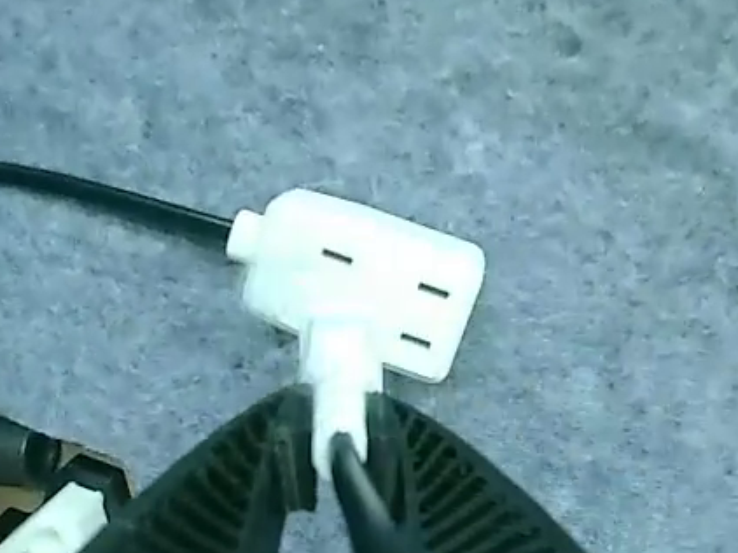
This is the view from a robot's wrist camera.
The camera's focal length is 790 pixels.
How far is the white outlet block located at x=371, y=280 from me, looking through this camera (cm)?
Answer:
16.8 cm
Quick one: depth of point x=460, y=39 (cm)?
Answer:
16.8 cm
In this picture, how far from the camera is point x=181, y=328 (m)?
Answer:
0.195 m
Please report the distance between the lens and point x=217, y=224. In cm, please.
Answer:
18.6 cm
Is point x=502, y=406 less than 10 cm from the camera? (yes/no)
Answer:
no
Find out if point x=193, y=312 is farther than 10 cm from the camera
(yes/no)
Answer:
yes
